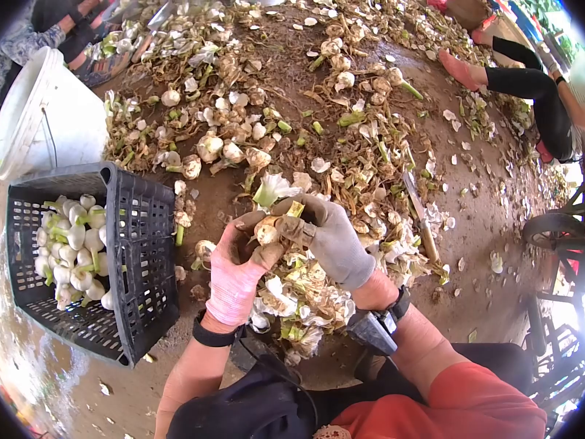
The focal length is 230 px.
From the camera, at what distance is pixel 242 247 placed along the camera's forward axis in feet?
0.927

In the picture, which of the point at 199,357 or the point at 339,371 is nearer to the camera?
the point at 199,357

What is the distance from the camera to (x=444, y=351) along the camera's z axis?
0.683 ft

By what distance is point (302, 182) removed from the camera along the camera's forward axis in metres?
0.465

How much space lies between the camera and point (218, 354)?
0.237m

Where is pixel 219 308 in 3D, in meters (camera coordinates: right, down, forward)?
(-0.084, 0.101, 0.232)

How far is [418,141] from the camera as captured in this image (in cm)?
52.7

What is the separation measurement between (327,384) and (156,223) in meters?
0.567

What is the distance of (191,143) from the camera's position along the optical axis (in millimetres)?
451

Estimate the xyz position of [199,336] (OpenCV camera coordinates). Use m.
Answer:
(-0.113, 0.143, 0.230)

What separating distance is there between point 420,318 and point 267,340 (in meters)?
0.334

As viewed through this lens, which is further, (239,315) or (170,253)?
(170,253)

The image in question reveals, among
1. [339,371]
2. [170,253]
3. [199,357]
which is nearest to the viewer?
[199,357]

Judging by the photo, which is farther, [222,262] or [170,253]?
[170,253]

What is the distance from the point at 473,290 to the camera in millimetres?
557

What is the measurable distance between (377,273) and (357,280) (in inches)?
1.07

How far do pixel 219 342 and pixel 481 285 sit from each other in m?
0.831

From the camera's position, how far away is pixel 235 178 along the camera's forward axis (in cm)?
46.2

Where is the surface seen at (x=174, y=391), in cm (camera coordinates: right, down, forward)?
(-15.8, 23.3, 20.3)

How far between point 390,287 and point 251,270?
168mm

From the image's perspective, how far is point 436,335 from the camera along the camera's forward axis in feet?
0.791

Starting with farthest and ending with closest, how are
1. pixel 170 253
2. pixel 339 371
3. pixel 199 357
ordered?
1. pixel 339 371
2. pixel 170 253
3. pixel 199 357

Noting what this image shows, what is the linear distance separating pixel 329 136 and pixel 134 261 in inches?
18.41
